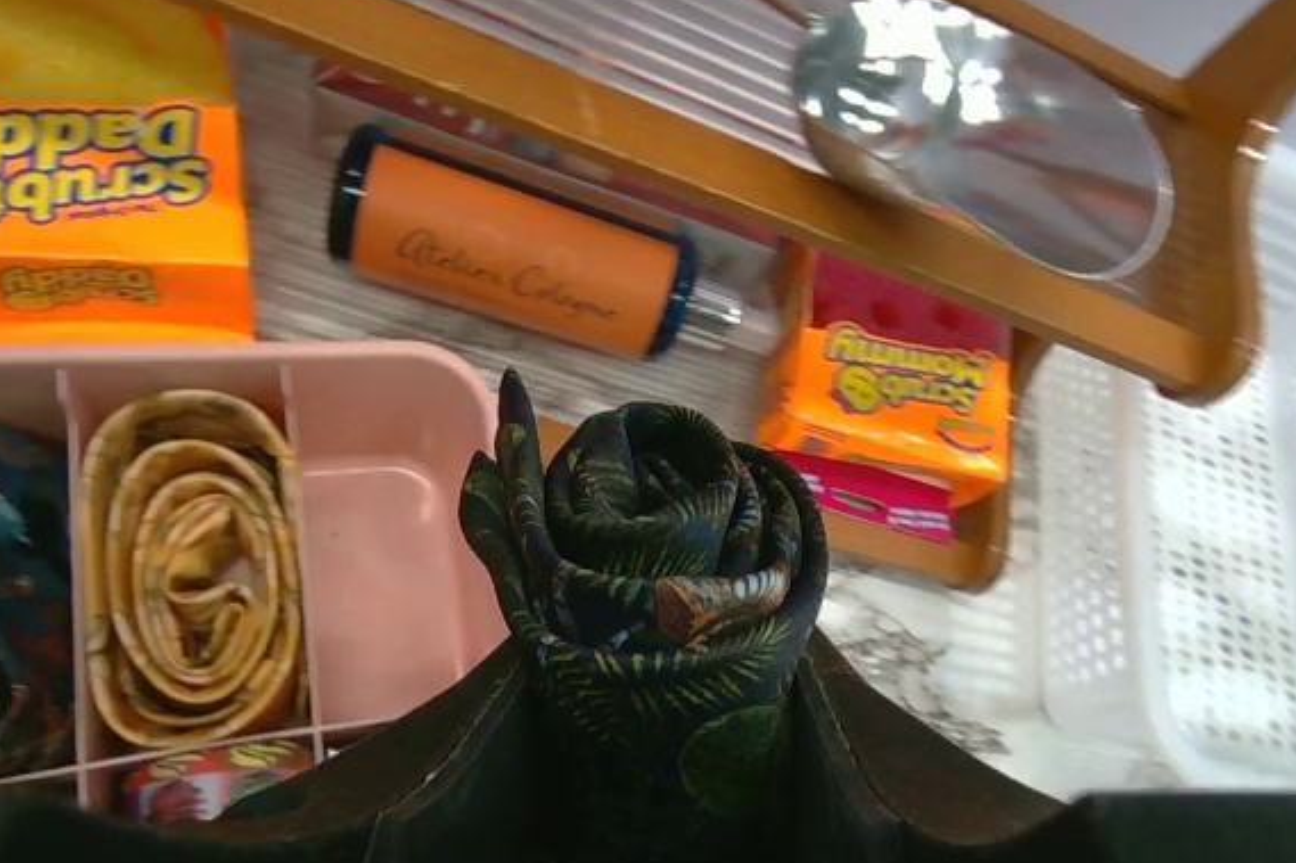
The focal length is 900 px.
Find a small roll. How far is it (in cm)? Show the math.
Pixel: (190, 481)
Endpoints: (182, 390), (199, 742)
Apparent span = √((199 − 182)² + (742 − 390)²) = 352 px
Real span ≈ 10.8 cm
Distance from the camera = focal length × real span / apparent span = 900 × 10.8 / 352 = 27.6 cm
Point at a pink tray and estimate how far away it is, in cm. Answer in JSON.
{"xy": [388, 422], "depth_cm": 32.3}
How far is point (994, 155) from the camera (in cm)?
25.2
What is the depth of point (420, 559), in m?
0.351
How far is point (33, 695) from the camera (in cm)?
24.4
